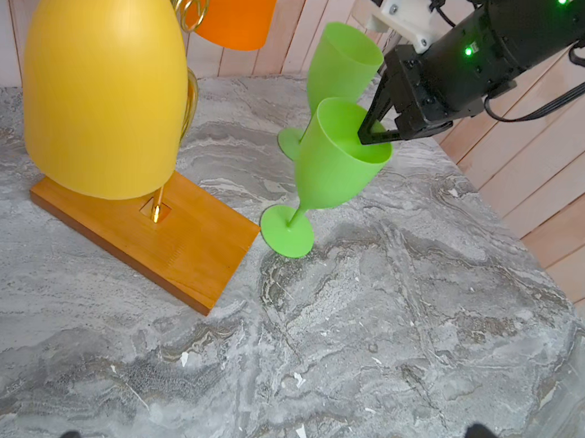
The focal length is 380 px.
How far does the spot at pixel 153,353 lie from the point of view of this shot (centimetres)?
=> Roughly 33.7 cm.
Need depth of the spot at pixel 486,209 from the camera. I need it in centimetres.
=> Around 69.3 cm.
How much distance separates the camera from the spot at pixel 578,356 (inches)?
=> Close to 22.3 in.
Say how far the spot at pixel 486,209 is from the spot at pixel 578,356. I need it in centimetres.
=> It's about 24.9 cm.
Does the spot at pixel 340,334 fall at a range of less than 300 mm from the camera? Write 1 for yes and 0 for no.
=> 0
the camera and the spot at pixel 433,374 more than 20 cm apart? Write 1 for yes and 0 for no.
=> 1
